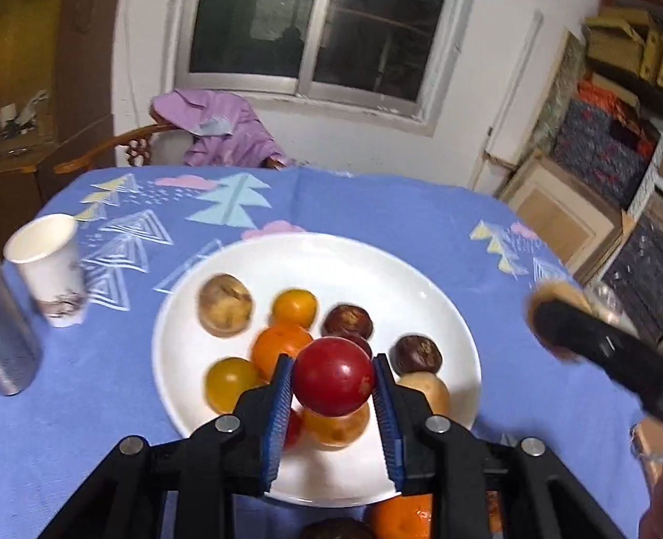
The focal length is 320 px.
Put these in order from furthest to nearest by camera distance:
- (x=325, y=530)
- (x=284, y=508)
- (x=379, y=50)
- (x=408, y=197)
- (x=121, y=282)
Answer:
(x=379, y=50) > (x=408, y=197) > (x=121, y=282) > (x=284, y=508) > (x=325, y=530)

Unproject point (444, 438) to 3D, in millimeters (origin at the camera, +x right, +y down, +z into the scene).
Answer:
(29, 42, 69)

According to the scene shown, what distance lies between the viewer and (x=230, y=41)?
1.048 meters

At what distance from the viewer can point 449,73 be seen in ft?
3.693

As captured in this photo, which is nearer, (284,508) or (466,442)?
(466,442)

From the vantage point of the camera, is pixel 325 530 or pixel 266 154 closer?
pixel 325 530

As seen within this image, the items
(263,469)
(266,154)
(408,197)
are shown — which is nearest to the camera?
(263,469)

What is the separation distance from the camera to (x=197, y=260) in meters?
0.317

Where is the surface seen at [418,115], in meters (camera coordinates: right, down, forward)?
(0.401, -0.715, 1.329)

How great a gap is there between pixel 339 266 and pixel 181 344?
172mm

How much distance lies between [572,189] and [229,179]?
4.346 feet

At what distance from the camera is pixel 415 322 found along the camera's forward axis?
0.962 feet

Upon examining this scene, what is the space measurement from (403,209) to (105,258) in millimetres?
423

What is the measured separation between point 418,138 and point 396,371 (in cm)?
128.7

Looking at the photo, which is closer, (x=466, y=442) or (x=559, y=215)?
(x=466, y=442)

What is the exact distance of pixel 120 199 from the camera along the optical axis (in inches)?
14.67

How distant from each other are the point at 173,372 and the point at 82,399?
90mm

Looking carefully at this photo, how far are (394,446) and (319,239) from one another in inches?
10.57

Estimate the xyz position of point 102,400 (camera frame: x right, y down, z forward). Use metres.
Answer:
(-0.172, 0.096, 0.180)

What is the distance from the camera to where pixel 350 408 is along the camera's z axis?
0.343 ft

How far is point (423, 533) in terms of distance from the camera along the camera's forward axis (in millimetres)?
129

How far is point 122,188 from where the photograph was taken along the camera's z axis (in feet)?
1.301

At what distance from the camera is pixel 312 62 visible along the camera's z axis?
1124 millimetres
